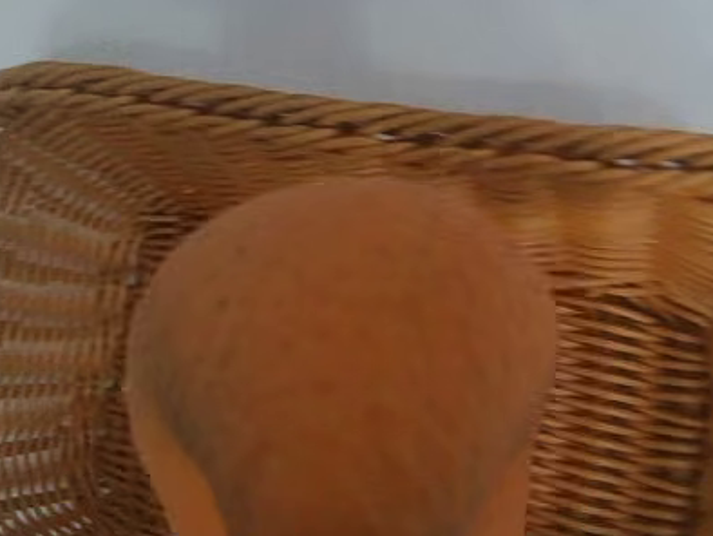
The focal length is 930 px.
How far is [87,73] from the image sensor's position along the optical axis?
0.951 feet

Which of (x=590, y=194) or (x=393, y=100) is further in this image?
(x=393, y=100)

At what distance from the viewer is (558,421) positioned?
1.002 feet

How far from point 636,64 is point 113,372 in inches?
8.92

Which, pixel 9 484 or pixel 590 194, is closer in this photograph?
pixel 590 194

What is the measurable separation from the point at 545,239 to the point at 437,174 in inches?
1.88

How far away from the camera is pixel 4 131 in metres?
0.307

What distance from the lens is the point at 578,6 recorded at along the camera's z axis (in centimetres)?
32.3

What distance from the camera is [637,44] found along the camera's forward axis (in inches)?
12.44

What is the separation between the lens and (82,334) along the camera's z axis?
1.171 ft

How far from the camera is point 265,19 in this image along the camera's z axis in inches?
14.36

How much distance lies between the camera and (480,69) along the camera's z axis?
13.06 inches

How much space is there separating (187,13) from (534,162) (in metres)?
0.196

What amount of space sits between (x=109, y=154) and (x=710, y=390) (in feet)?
0.701

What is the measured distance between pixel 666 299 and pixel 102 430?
0.715ft

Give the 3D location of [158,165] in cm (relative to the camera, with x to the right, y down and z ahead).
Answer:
(-6.9, -3.6, 32.6)

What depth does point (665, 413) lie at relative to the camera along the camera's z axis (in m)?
0.295

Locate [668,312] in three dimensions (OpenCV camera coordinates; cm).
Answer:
(9.8, 1.4, 29.3)

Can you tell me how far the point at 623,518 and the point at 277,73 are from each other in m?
0.203

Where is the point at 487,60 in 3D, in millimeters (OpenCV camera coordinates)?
(46, -73, 331)

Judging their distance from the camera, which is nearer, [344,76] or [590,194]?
[590,194]
